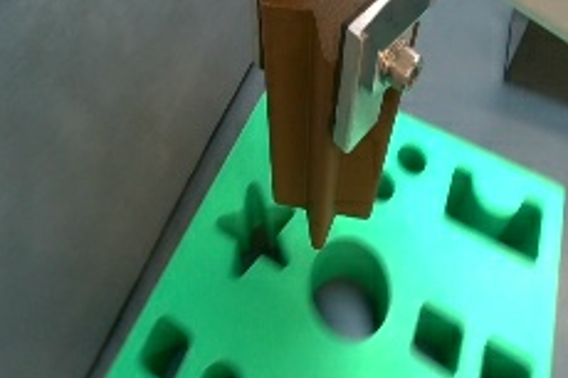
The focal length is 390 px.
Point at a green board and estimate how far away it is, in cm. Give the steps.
Location: (455, 263)
Opposite edges: (158, 282), (554, 315)
Size in pixels = √((554 − 158)² + (315 − 282)²) = 397 px
Physical size ≈ 25.0 cm
Distance = focal length × physical size / size in pixels = 390 × 25.0 / 397 = 24.6 cm
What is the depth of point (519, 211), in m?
0.277
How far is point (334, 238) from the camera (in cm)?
26.3
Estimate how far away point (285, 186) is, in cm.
18.3
